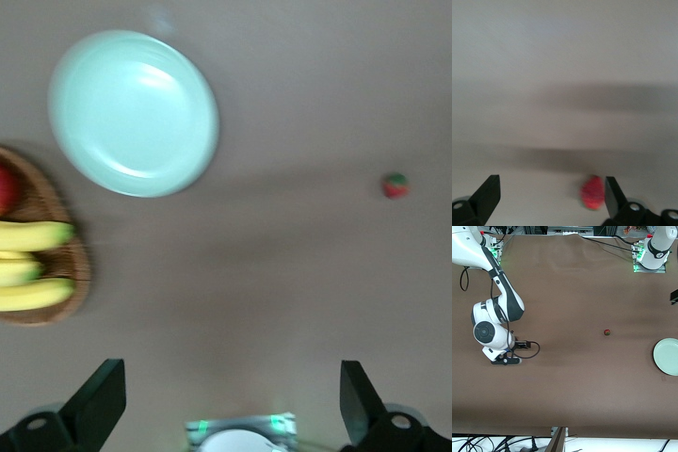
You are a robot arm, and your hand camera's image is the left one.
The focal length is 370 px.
**Question:** Any idea how wide the strawberry at (394, 185) is?
a. 11 mm b. 20 mm c. 37 mm d. 66 mm
**Answer:** c

**Question:** Give the depth of the plate at (133, 113) relative to the camera.
a. 1726 mm b. 905 mm c. 3292 mm d. 475 mm
**Answer:** d

